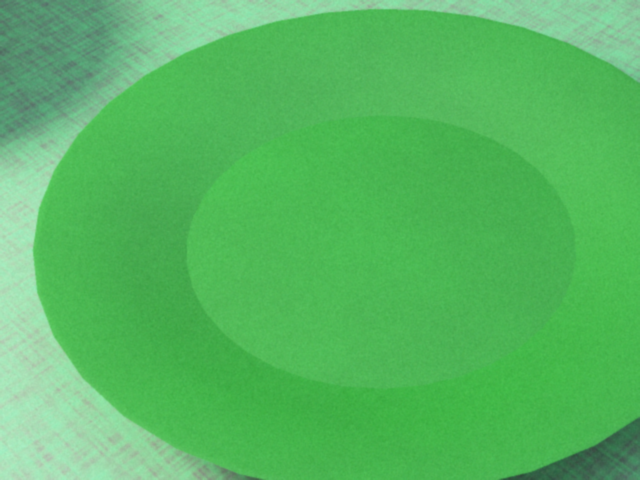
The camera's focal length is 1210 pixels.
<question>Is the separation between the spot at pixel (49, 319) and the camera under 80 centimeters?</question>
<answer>yes</answer>
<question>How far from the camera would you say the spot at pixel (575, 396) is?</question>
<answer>About 40.4 centimeters from the camera.</answer>
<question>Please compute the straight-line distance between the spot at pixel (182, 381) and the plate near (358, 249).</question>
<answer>About 9.5 centimeters, straight-line.</answer>
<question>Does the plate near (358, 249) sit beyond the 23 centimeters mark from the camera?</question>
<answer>yes</answer>
